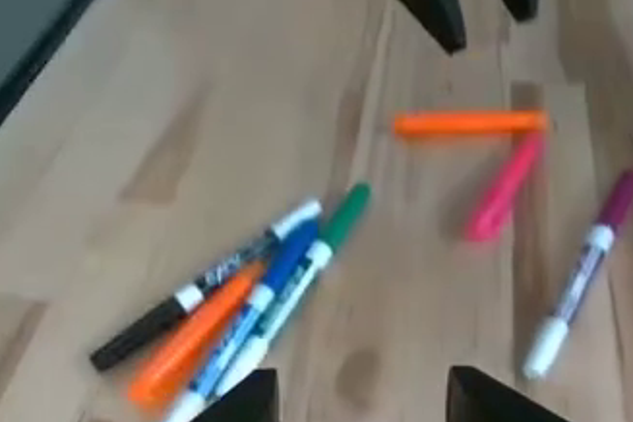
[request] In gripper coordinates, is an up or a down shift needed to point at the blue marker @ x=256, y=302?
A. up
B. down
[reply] B
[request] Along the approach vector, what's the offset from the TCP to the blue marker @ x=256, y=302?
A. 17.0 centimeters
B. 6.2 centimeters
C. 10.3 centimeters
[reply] A
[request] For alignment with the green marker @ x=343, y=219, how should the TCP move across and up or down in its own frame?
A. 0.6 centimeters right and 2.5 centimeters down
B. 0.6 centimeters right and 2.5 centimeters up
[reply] A
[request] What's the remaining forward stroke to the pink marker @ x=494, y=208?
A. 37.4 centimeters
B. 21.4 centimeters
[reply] B
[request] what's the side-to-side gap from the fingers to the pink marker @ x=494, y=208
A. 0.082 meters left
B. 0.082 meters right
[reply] B
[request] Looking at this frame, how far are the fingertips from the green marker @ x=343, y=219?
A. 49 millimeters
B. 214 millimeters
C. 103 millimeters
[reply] B
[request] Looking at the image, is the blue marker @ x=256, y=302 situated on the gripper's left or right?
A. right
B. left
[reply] B
